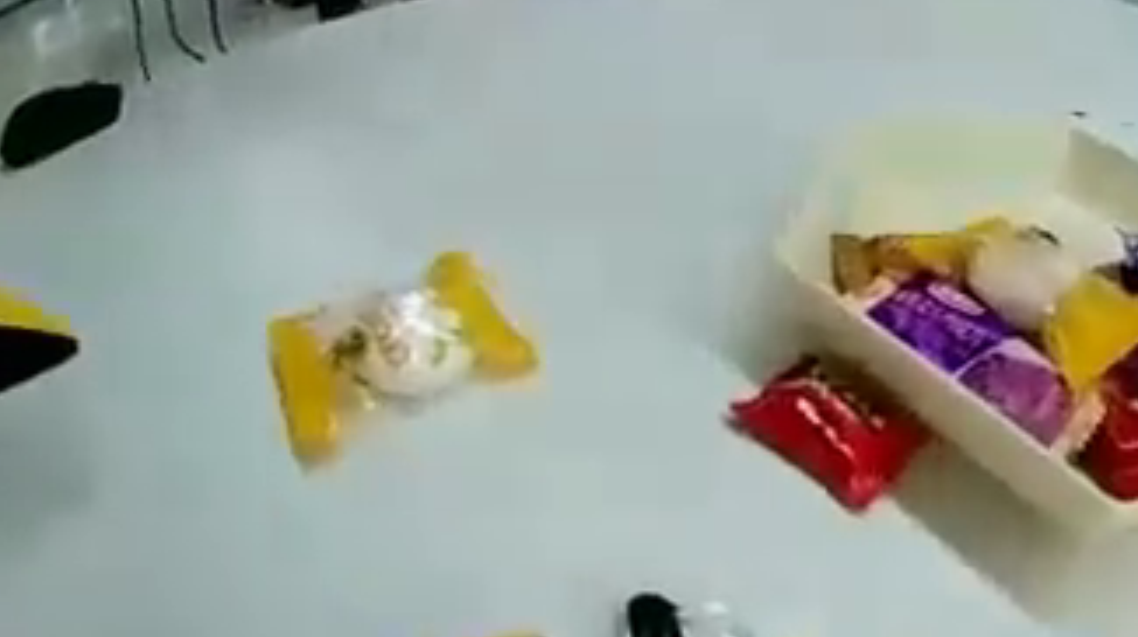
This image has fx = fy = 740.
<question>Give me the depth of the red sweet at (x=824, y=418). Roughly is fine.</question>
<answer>Depth: 19 cm.</answer>
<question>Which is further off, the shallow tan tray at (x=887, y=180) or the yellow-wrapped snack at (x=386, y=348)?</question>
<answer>The farther one is the shallow tan tray.</answer>
